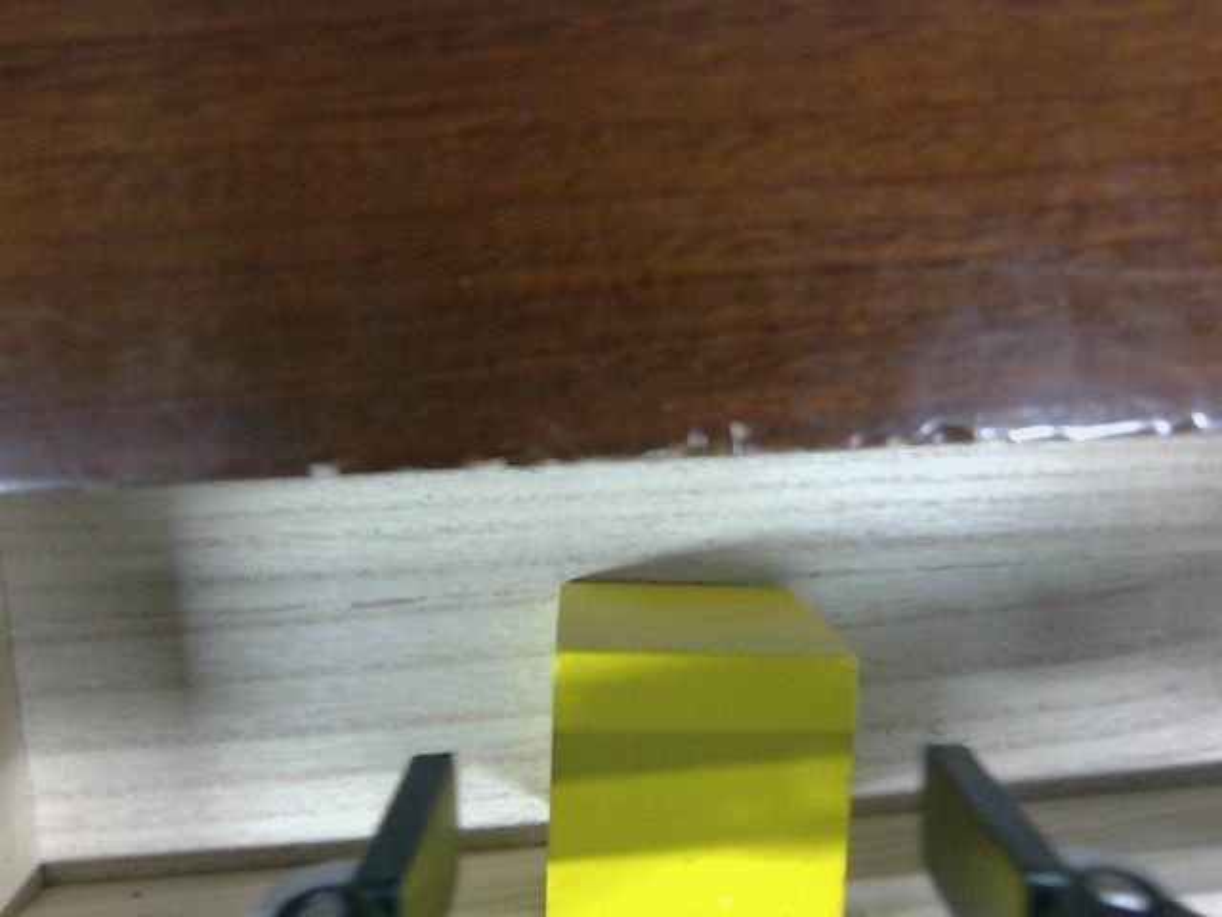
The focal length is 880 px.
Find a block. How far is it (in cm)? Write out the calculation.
Location: (707, 698)
Edge pixels: (554, 748), (850, 759)
Size in pixels = √((850 − 554)² + (759 − 748)²) = 296 px
Physical size ≈ 4.9 cm
Distance from the camera = focal length × physical size / size in pixels = 880 × 4.9 / 296 = 14.6 cm
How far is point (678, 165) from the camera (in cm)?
9.7
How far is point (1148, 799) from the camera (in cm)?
19.6
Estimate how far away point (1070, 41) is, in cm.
9.9
